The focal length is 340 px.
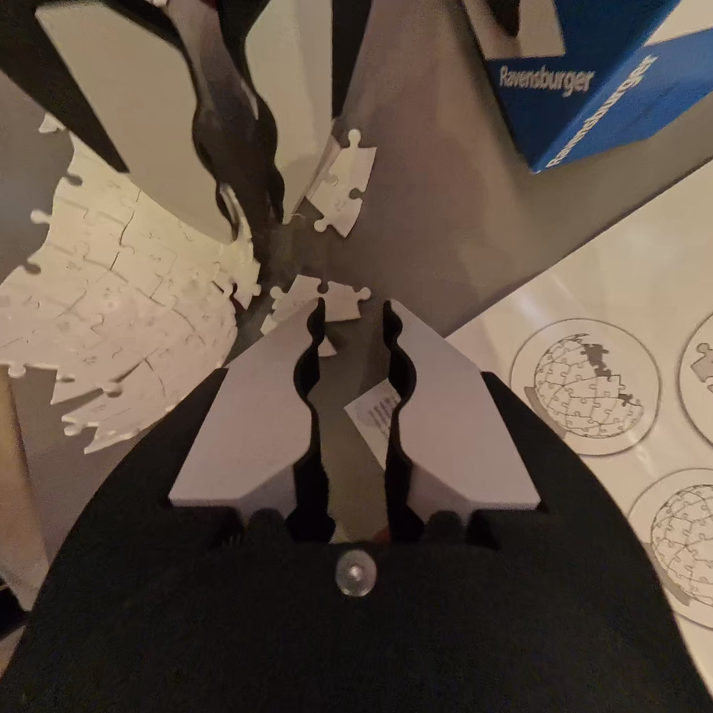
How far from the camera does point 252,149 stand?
17.0cm

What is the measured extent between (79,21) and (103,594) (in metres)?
0.113

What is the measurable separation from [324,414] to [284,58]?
13.4 centimetres

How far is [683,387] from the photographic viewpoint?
0.405 feet

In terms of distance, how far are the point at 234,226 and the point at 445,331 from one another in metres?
0.102

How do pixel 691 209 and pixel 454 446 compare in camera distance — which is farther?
pixel 691 209

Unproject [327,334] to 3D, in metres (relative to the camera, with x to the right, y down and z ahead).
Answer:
(-0.014, -0.011, 0.163)

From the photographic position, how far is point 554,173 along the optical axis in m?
0.132

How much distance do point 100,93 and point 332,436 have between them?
0.143m

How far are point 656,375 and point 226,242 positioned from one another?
0.177 metres

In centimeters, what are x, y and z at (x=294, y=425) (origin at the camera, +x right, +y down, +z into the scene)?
(-1.4, 1.5, 7.9)

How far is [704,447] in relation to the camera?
4.82 inches

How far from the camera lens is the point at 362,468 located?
6.34 inches

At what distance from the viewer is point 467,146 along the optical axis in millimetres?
141

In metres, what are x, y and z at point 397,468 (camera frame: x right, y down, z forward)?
(0.009, 0.024, 0.076)

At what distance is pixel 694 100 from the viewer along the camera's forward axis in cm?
10.3

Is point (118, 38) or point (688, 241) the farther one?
point (688, 241)

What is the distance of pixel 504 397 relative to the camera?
0.286 feet

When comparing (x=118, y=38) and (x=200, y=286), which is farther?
(x=200, y=286)

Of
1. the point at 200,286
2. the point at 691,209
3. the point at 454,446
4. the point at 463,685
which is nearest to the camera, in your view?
the point at 463,685

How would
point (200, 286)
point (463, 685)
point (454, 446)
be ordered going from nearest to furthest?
point (463, 685) < point (454, 446) < point (200, 286)

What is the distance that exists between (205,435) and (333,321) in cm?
9.5

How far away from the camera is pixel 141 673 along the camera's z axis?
0.140 feet
